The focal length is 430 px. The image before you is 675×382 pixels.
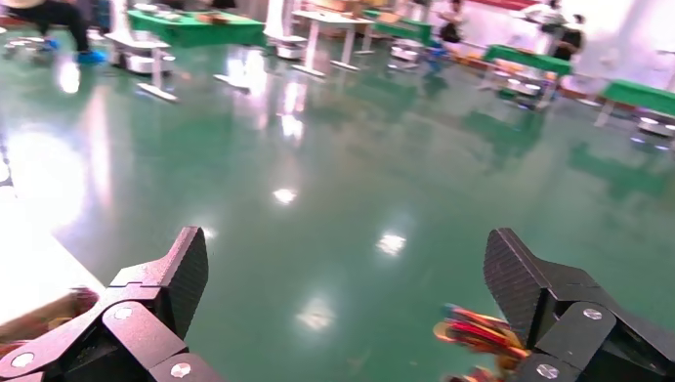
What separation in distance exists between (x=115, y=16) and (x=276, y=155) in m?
1.910

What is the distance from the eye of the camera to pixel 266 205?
2094 mm

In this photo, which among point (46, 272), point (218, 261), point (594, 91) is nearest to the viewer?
point (46, 272)

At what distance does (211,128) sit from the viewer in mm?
2800

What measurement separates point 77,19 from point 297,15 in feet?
6.778

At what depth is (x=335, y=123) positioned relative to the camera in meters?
3.190

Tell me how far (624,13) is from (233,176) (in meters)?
4.320

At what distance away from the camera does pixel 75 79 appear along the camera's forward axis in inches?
124.94

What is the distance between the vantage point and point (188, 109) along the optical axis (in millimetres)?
3005

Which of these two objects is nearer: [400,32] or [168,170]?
[168,170]

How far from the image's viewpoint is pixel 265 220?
6.534 feet

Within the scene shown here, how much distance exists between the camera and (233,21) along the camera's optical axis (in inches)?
125.19

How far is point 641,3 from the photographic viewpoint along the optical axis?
4.310m

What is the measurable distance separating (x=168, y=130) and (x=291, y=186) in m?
0.971

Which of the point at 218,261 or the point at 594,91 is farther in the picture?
the point at 594,91

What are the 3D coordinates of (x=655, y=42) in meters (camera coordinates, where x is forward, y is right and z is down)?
(4.329, 3.087, -1.437)

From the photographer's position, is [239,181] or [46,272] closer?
[46,272]

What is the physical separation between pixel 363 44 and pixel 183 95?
297.3 cm

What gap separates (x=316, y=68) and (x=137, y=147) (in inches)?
98.09

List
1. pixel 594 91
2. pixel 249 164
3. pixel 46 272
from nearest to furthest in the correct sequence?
pixel 46 272 → pixel 249 164 → pixel 594 91

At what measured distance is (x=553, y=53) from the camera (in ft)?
14.849

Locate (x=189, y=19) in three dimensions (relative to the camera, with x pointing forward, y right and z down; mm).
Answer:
(3013, -1050, -1212)

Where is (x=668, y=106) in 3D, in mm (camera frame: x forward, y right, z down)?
(3893, 2906, -743)
